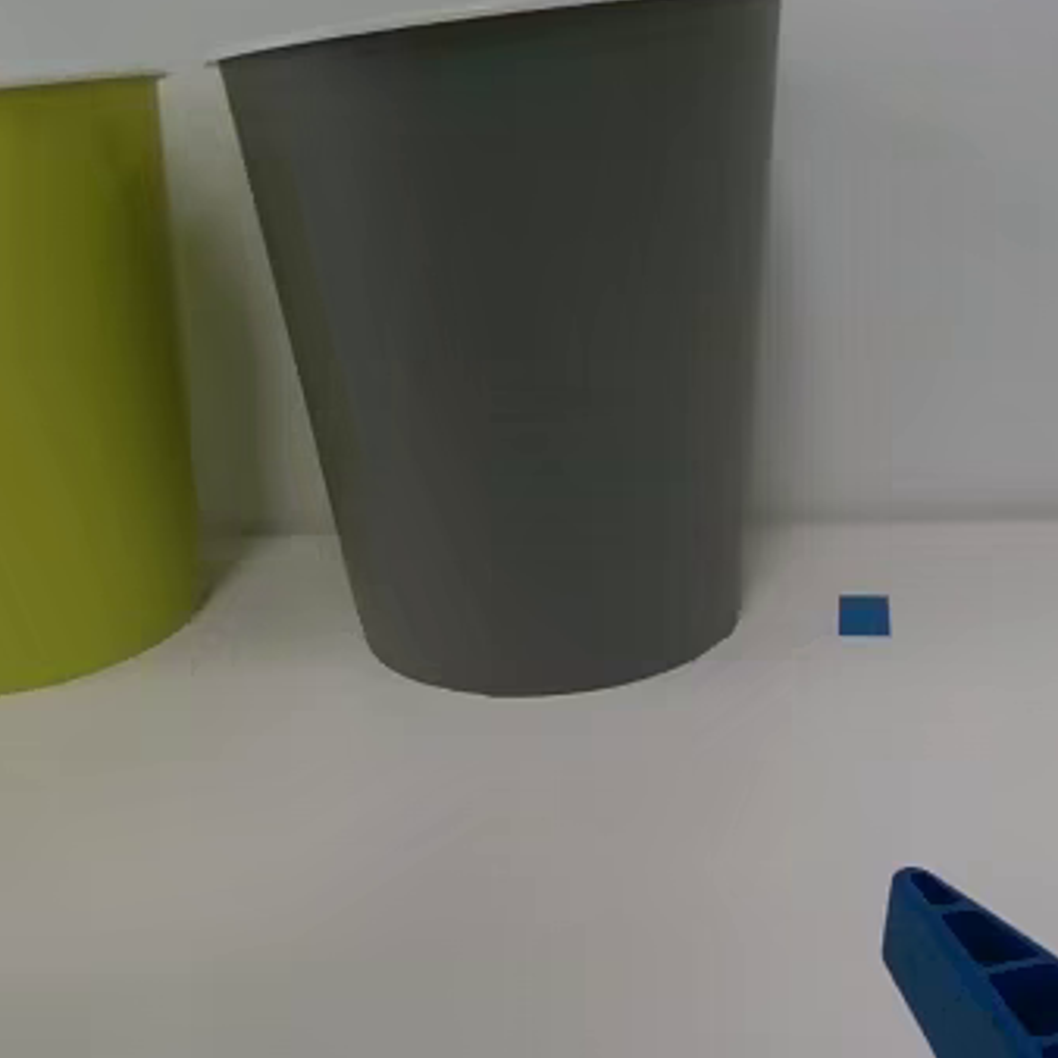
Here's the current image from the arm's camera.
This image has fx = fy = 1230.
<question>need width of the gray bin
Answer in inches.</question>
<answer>roughly 6.2 in</answer>
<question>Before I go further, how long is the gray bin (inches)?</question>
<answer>roughly 8.8 in</answer>
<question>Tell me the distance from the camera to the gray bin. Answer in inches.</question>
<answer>roughly 15.1 in</answer>
